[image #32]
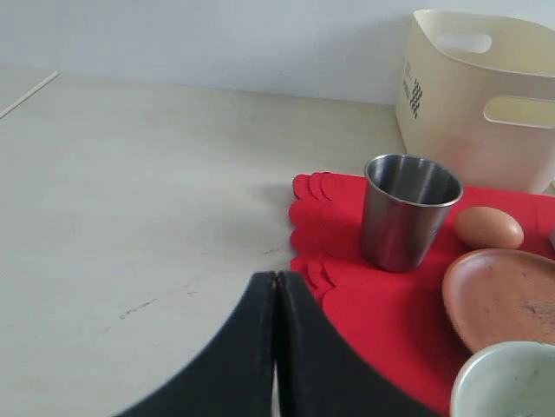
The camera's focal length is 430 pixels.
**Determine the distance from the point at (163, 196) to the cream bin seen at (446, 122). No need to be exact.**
31 cm

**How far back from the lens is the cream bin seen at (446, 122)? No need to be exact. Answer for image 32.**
45 cm

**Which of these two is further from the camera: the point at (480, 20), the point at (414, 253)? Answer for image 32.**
The point at (480, 20)

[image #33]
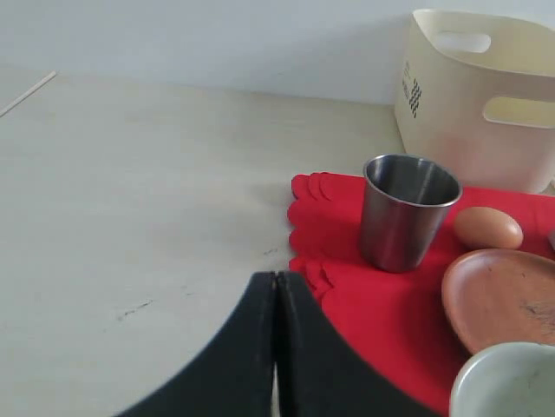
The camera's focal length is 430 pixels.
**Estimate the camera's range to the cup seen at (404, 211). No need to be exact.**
32 cm

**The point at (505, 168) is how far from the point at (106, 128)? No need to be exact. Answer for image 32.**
47 cm

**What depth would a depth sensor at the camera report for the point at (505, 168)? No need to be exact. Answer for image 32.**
46 cm

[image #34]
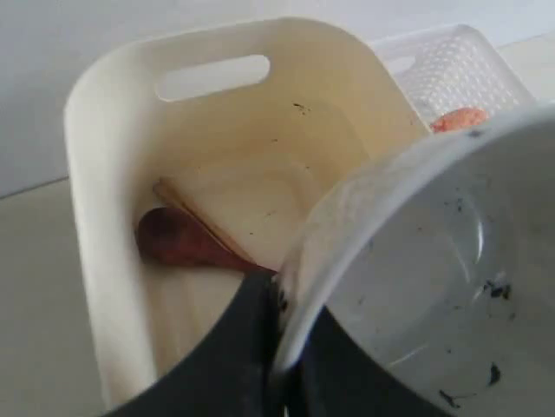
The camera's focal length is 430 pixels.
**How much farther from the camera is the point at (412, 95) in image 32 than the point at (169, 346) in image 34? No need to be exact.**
24 cm

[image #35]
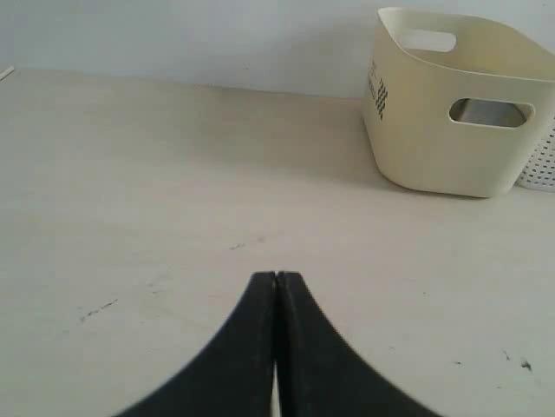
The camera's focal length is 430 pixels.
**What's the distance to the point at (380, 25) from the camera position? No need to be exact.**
52 cm

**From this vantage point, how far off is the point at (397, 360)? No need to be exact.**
30 cm

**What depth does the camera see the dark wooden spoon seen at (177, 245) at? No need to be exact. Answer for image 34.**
31 cm

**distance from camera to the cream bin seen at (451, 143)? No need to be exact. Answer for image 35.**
43 cm

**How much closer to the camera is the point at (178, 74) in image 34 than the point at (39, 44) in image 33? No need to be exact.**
36 cm

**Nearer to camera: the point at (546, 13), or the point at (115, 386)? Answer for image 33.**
The point at (115, 386)

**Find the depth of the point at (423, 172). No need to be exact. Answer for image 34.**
8 cm

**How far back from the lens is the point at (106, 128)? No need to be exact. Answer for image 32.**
55 cm

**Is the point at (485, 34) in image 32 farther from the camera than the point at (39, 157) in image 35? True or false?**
True

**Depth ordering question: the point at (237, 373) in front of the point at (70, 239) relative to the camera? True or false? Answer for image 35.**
True

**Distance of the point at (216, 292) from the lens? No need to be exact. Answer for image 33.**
34 cm

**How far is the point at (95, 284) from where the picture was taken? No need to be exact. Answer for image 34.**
17 cm

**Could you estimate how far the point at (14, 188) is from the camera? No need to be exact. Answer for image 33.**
43 cm

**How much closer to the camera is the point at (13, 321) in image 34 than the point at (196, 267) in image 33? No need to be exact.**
7 cm

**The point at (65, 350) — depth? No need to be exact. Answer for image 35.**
29 cm

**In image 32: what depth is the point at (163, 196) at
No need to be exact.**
44 cm

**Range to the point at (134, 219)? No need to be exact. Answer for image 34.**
32 cm

